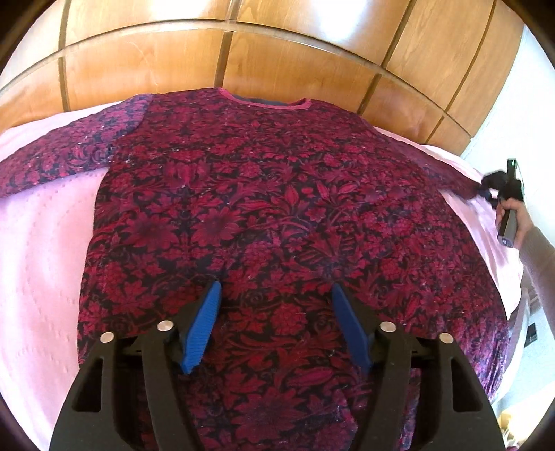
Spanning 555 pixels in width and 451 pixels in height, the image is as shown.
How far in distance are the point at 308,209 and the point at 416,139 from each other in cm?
73.5

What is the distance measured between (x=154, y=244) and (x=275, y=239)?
0.233ft

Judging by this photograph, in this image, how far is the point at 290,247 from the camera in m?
0.127

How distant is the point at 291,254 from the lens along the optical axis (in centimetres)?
12.5

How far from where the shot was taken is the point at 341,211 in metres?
0.154

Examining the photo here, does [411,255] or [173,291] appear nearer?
[173,291]

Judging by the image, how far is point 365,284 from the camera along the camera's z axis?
126mm

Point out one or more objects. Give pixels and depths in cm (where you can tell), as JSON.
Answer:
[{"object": "white wall", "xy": [520, 104]}, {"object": "pink bedspread", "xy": [38, 263]}, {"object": "glossy wooden panelled headboard", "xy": [277, 59], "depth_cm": 34.1}]

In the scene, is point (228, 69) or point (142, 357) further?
point (228, 69)

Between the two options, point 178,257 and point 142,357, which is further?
point 178,257

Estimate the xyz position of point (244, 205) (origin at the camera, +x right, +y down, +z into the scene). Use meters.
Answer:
(-0.021, -0.016, 0.141)

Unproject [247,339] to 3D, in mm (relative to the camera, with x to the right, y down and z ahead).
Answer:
(-14, 53, 92)

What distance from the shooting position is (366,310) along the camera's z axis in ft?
0.280

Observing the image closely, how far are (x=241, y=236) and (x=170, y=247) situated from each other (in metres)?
0.043

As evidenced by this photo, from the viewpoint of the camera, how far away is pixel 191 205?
128 mm

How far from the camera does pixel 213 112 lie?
212mm

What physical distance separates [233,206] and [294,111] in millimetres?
203

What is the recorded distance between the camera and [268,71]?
0.364 metres
